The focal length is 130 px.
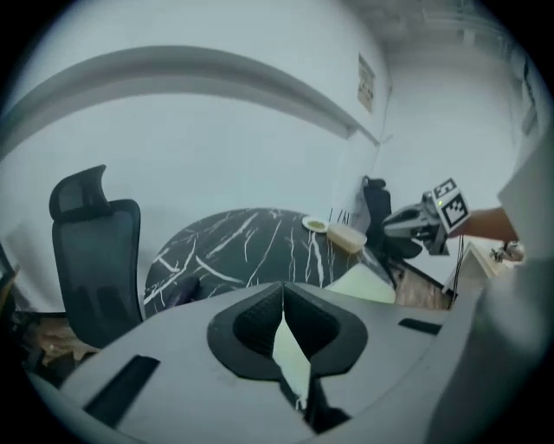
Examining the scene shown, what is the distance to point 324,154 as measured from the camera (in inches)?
41.01

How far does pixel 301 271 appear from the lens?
14.47 inches

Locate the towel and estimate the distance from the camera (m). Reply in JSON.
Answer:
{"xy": [364, 284], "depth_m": 0.325}

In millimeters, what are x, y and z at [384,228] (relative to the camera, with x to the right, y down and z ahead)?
(244, 18, 252)

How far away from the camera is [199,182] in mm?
637

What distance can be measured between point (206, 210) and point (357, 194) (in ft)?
5.594

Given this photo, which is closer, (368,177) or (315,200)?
(315,200)

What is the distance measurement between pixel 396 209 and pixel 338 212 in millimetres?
824

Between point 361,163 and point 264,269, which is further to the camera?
point 361,163

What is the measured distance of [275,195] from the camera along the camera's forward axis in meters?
0.949

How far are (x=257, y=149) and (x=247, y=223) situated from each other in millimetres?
463

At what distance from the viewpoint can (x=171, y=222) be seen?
24.80 inches

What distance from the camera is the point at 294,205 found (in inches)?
43.44

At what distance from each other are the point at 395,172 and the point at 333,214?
102.3 centimetres

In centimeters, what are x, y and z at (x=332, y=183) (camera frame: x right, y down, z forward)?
(56.6, -39.0, 128.4)

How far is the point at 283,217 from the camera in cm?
70.6

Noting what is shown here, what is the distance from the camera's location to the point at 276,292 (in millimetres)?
97

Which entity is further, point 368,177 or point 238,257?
point 368,177
